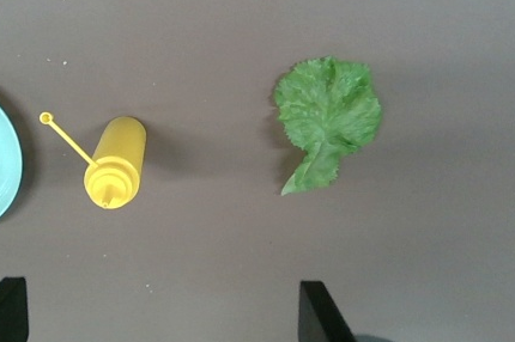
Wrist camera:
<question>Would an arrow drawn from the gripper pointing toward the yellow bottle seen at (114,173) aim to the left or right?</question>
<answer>left</answer>
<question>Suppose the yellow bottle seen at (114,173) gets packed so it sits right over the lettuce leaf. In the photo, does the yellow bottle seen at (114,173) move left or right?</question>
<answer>right</answer>
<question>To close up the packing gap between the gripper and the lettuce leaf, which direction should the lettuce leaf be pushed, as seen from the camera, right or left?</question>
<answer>left</answer>
